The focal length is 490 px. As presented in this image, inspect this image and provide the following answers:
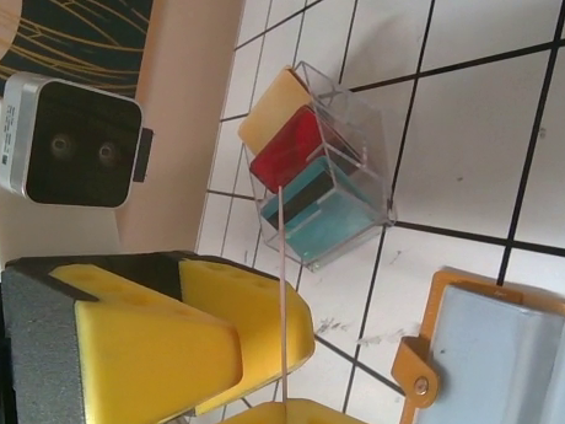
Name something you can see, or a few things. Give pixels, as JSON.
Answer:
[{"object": "clear box", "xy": [319, 164]}]

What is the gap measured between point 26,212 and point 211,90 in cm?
61.2

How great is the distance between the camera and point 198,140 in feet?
2.470

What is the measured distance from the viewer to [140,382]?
0.360 feet

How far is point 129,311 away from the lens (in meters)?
0.113

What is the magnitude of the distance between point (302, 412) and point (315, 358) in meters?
0.308

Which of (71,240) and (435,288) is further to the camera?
(435,288)

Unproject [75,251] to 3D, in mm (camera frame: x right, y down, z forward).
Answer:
(-79, 15, 182)

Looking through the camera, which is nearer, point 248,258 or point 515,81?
point 515,81

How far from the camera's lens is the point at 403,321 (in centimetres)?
30.0

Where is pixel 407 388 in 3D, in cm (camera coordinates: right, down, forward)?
(6.8, 9.6, 25.8)

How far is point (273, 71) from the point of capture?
0.554m

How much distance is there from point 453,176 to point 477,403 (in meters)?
0.128

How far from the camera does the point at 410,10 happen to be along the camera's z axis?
0.354 m

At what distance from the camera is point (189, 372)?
0.113 m

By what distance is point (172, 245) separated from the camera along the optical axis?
2.462 feet

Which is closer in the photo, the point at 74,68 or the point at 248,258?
the point at 248,258

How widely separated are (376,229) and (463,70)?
11.4 centimetres
